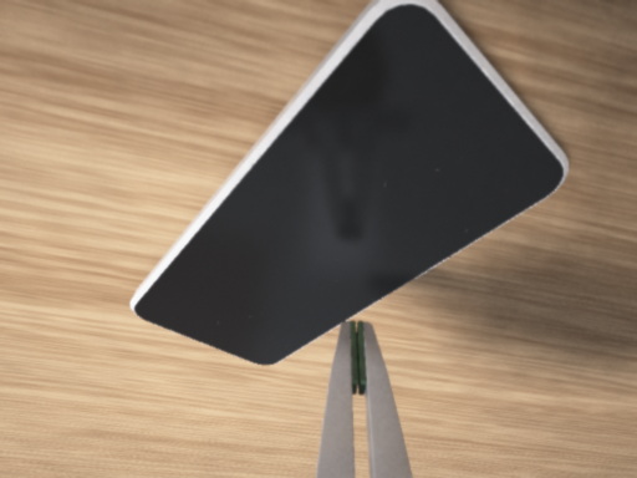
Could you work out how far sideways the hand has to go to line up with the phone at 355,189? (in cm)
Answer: left: 0.2cm
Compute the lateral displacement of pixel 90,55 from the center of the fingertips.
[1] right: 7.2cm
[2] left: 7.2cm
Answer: 2
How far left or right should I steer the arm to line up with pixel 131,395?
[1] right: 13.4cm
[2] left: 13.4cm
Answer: 2
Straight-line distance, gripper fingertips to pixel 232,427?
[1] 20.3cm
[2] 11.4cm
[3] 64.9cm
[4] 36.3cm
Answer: 1
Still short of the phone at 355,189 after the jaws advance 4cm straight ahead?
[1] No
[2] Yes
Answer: 1
